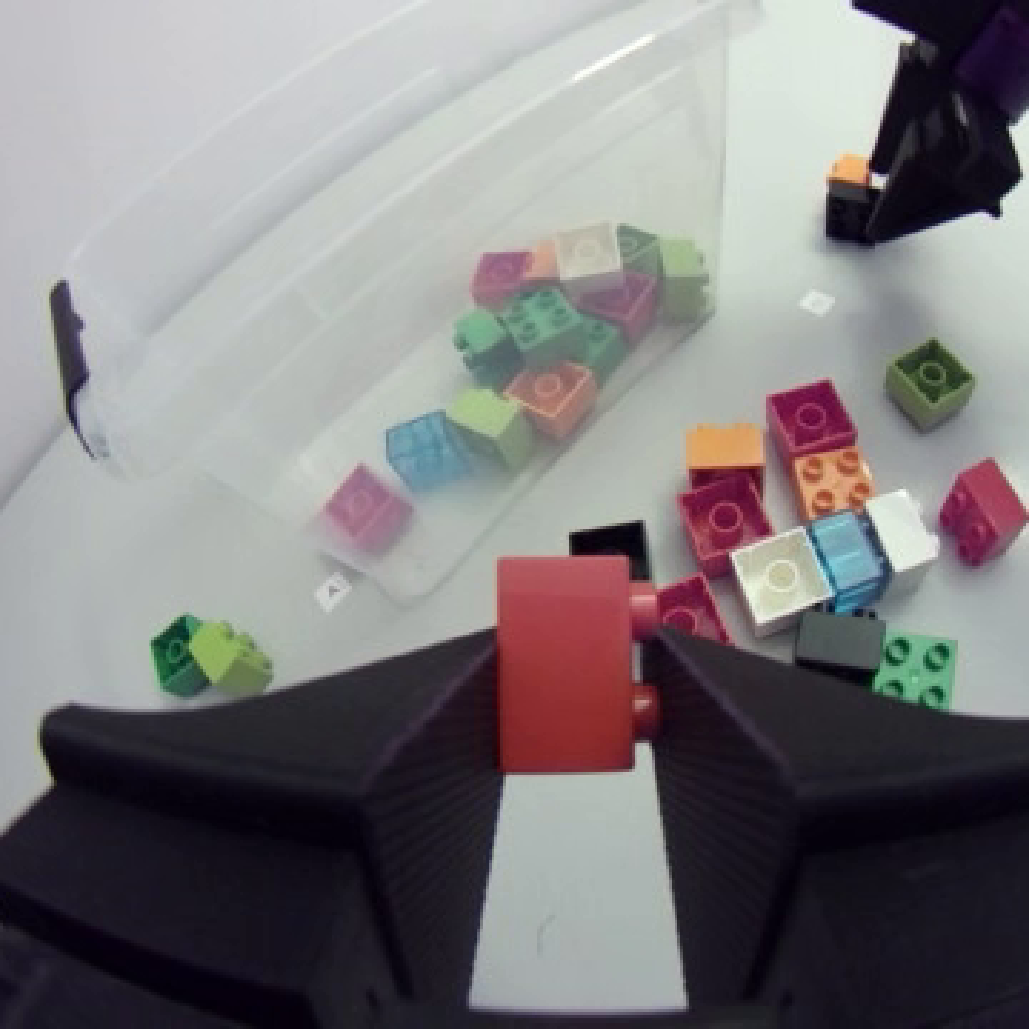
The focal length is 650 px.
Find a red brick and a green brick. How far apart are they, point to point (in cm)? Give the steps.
Red brick: at (564, 664), depth ≈ 8.7 cm
Green brick: at (210, 658), depth ≈ 26.2 cm
Offset across the image ≈ 18.4 cm
Depth offset = 26.2 - 8.7 = 17.5 cm
Distance = sqrt(offset across the image^2 + depth offset^2) = sqrt(18.4^2 + 17.5^2) = 25.4 cm
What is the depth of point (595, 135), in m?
0.191
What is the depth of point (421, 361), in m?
0.202
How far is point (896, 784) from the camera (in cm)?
4.0
